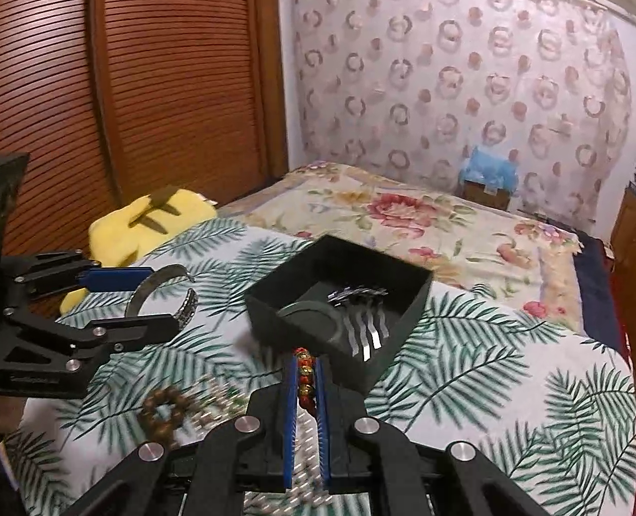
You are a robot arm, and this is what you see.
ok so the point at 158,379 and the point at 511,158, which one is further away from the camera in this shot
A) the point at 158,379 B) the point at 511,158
B)
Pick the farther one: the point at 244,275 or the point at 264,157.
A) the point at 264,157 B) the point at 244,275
A)
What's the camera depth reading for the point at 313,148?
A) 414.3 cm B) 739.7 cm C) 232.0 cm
C)
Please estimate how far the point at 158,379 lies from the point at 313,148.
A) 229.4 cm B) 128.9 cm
A)
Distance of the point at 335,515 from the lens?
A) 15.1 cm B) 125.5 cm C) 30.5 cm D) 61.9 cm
A)
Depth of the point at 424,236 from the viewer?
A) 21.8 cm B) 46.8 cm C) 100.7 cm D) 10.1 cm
C)
